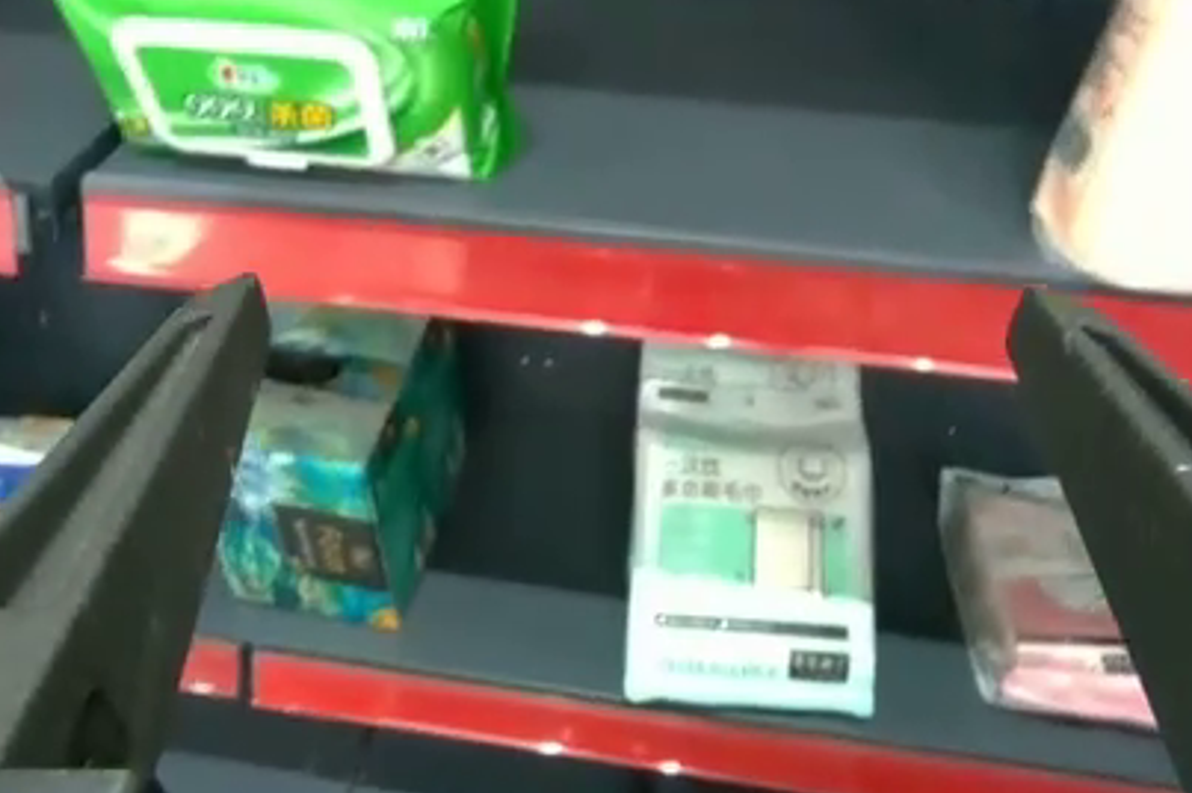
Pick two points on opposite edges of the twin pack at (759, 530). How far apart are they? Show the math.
True span ≈ 17.2 cm
Edges: (635, 524), (872, 536)
Span in the image = √((872 - 635)² + (536 - 524)²) = 237 px
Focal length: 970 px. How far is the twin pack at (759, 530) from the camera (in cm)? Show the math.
Distance = focal length · true span / span in the image = 970 · 17.2 / 237 = 70.4 cm
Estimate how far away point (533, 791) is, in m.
1.009
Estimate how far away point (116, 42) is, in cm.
41.9
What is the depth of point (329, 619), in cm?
76.9
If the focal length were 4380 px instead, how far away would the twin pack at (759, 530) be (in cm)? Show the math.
Distance = focal length · true span / span in the image = 4380 · 17.2 / 237 = 317.9 cm
